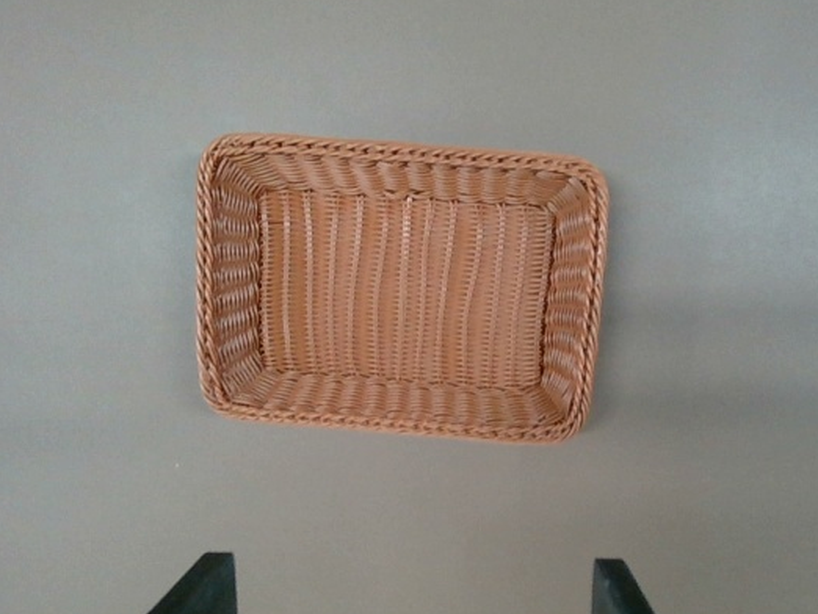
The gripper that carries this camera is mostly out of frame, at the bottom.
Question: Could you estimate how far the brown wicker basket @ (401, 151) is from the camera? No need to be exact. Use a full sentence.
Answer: In this image, the depth of the brown wicker basket @ (401, 151) is roughly 0.50 meters.

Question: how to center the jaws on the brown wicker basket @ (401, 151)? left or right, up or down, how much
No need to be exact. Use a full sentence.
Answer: For the TCP to aim directly at the brown wicker basket @ (401, 151), the required in-plane correction is 0.03 meters left and 0.21 meters up.

